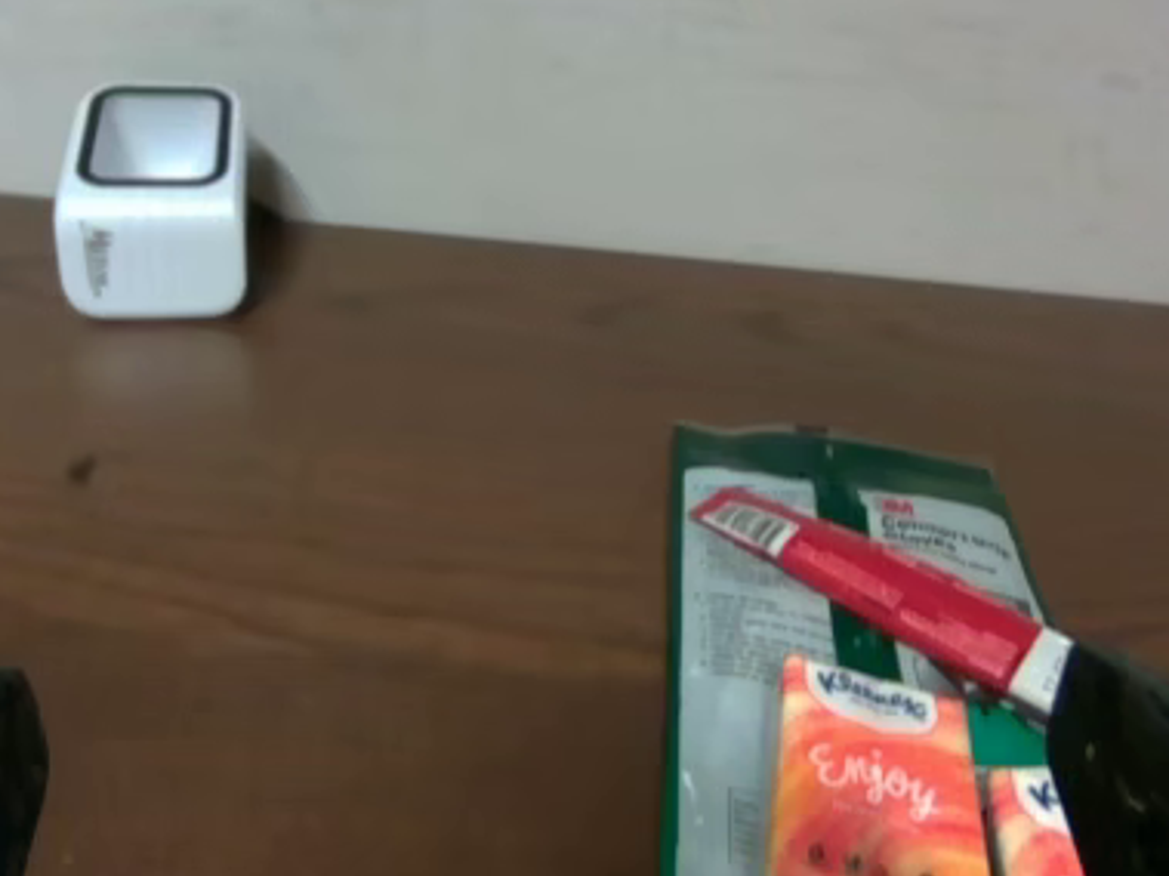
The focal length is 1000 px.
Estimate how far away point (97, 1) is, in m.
0.570
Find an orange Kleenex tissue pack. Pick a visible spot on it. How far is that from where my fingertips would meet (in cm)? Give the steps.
Where the fingertips would meet: at (525, 746), depth ~ 9.5 cm
Orange Kleenex tissue pack: at (877, 871), depth ~ 22.5 cm
Forward = object depth - fingertip depth = 22.5 - 9.5 = 13.0 cm
Right of the fingertips ~ 7.9 cm
Down from the fingertips ~ 7.7 cm
Distance = sqrt(forward**2 + right**2 + down**2) = sqrt(13.0**2 + 7.9**2 + 7.7**2) = 17.0 cm
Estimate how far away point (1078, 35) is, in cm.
53.6
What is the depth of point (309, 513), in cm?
38.3
